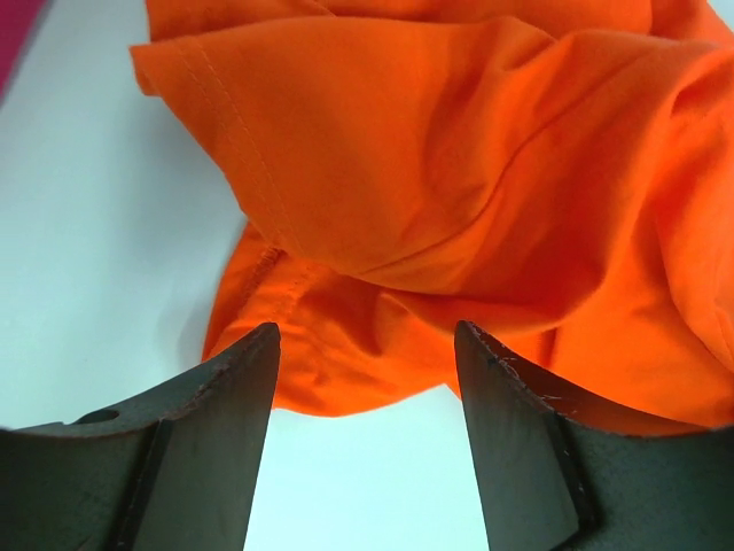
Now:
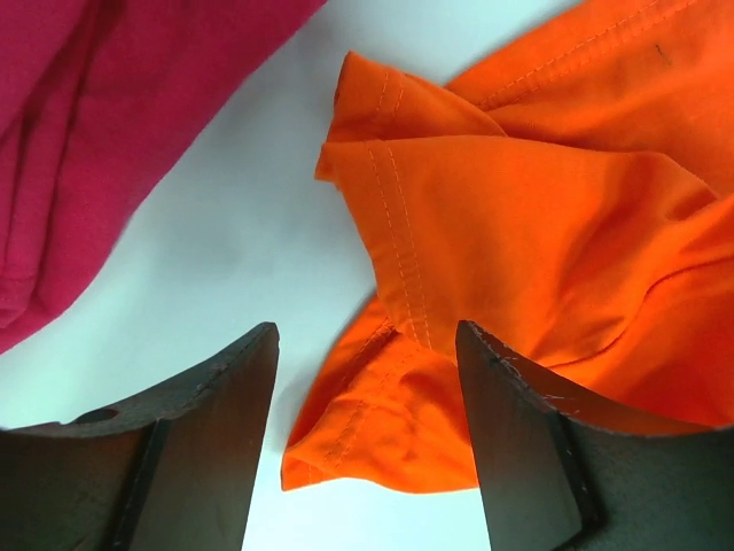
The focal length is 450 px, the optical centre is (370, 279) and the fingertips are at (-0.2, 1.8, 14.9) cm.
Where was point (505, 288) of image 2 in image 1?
[364, 179]
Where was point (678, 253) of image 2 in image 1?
[532, 109]
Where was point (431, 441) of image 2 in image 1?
[338, 359]
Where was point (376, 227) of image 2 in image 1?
[210, 132]
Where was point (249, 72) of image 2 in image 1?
out of view
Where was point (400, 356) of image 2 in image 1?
[292, 278]
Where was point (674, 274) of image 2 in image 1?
[534, 134]
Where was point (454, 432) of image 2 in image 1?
[356, 345]
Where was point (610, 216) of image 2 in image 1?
[462, 86]
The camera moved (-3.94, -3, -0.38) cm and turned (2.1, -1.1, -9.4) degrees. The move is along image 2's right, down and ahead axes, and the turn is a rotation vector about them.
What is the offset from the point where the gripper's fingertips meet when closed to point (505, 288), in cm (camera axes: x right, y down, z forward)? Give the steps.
In image 1: (364, 179)
Lens distortion: small
Corrected for the turn = (364, 179) rotated by (-2.1, 1.1, 9.4) degrees = (388, 197)
Disparity in x = 388 - 505 = -117 px
Pixels from centre = 388 - 370 = 18 px
Depth = (focal length * move right - pixels from centre * move ahead) / disparity = (450 * (-3.94) - 18 * (-0.38)) / (-117) = (-1773 - (-6.84)) / (-117) = -1766.16 / (-117) = 15.1 cm
Right of the camera = (x - centre x) * depth / focal length = (505 - 370) * 15.1 / 450 = 4.5 cm
Down from the camera = (y - centre y) * depth / focal length = (288 - 279) * 15.1 / 450 = 0.3 cm
Offset = (right, down, depth) - fingertips = (4.5, 0.3, 15.1) - (-0.2, 1.8, 14.9) = (4.7, -1.5, 0.2) cm
Would closing now pinch that exact spot? maybe
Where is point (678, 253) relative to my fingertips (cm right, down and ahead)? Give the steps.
In image 1: (532, 109)
Lens distortion: small
Corrected for the turn = (532, 109) rotated by (-2.1, 1.1, 9.4) degrees = (564, 155)
Disparity in x = 564 - 678 = -114 px
Pixels from centre = 564 - 370 = 194 px
Depth = (focal length * move right - pixels from centre * move ahead) / disparity = (450 * (-3.94) - 194 * (-0.38)) / (-114) = (-1773 - (-73.72)) / (-114) = -1699.28 / (-114) = 14.9 cm
Right of the camera = (x - centre x) * depth / focal length = (678 - 370) * 14.9 / 450 = 10.2 cm
Down from the camera = (y - centre y) * depth / focal length = (253 - 279) * 14.9 / 450 = -0.9 cm
Offset = (right, down, depth) - fingertips = (10.2, -0.9, 14.9) - (-0.2, 1.8, 14.9) = (10.4, -2.7, 0.0) cm
Would closing now pinch that exact spot? no
